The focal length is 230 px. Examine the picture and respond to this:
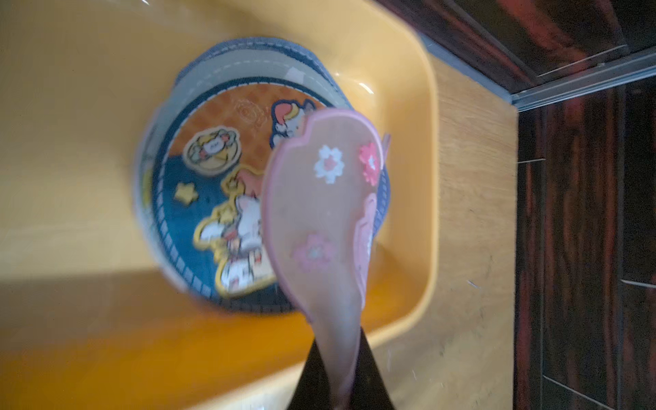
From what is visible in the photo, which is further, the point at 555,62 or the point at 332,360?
the point at 555,62

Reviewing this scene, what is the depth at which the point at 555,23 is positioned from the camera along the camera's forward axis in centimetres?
32.3

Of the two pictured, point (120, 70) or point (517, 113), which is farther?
point (517, 113)

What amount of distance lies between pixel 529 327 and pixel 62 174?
0.78 m

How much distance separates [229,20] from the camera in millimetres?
165

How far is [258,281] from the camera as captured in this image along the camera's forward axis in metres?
0.17

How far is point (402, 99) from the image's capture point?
0.835ft

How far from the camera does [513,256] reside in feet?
1.75

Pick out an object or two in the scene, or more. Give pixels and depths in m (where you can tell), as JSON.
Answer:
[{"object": "pink coaster", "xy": [319, 213]}, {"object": "coasters", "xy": [199, 191], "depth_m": 0.153}, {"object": "storage box", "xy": [397, 63], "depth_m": 0.234}]

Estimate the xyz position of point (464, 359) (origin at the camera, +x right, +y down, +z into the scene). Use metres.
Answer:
(0.235, 0.255, 0.403)

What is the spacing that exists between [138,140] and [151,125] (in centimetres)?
1.4

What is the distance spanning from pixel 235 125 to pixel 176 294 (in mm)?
123

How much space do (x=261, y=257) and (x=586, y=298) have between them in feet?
2.11

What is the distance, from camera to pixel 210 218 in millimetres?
156

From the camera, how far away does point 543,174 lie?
0.50m

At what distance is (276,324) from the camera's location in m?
0.18

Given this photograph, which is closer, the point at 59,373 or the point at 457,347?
the point at 59,373

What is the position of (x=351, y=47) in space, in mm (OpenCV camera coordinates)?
(20, -141, 221)
